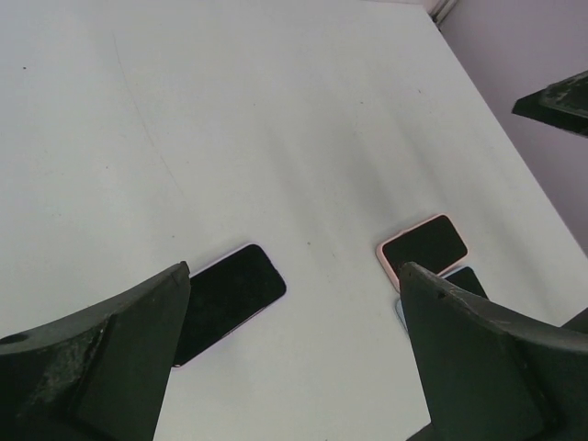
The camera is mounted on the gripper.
Depth reading at the point at (449, 22)?
Answer:
~0.818 metres
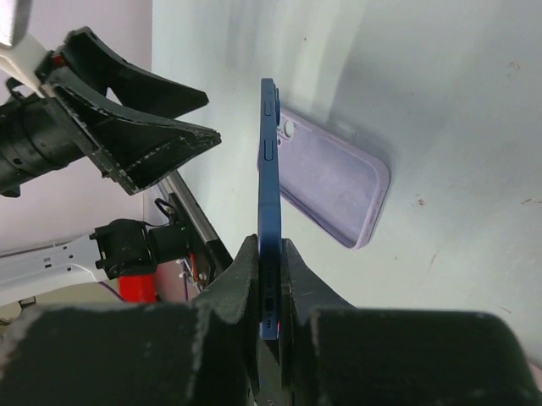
Depth reading at the point at (462, 248)?
Answer:
~0.194 metres
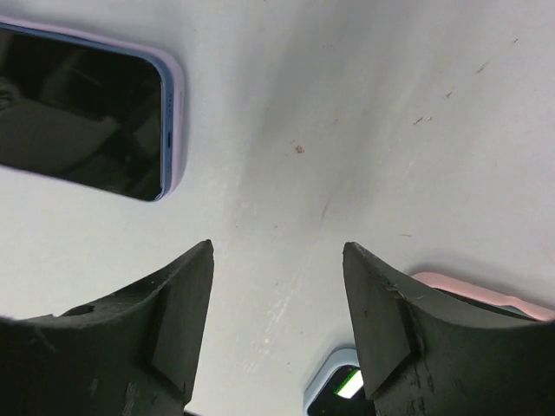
Depth reading at the point at (193, 134)?
Answer:
~0.177 metres
